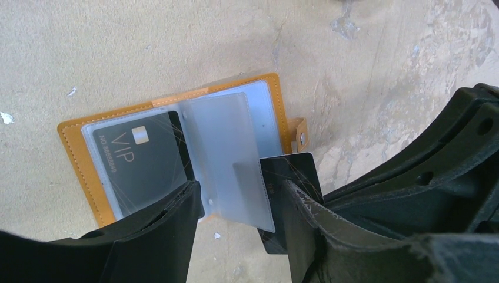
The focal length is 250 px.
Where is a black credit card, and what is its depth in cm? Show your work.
Location: (140, 144)
Opposite edges: (107, 174), (185, 145)
Size in pixels = √((185 - 107)² + (174 - 145)²) = 83 px
Real size ≈ 5.4 cm
Distance = focal length · real size / size in pixels = 250 · 5.4 / 83 = 16.3 cm
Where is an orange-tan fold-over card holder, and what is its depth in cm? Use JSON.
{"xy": [292, 128], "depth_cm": 23.0}
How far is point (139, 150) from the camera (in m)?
0.172
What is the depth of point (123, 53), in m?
0.167
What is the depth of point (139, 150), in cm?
17.2
